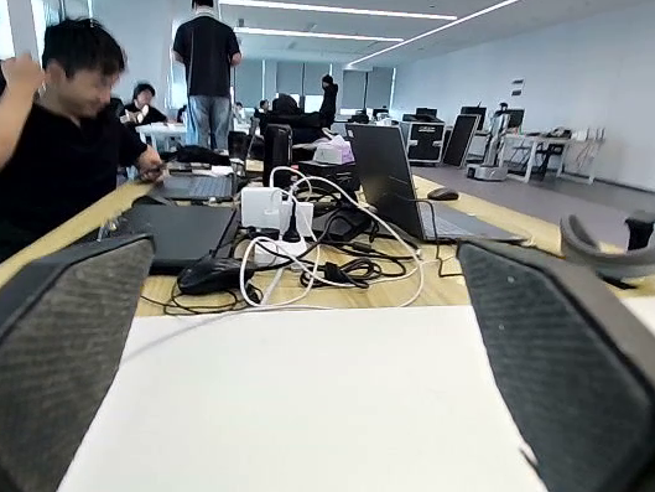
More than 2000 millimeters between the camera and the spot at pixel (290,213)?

No.

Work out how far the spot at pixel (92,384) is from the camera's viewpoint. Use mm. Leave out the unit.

70

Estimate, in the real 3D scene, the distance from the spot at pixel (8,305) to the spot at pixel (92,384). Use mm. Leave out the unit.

23

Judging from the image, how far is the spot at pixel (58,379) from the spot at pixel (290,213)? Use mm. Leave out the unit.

654

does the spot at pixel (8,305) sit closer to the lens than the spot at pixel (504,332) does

Yes.

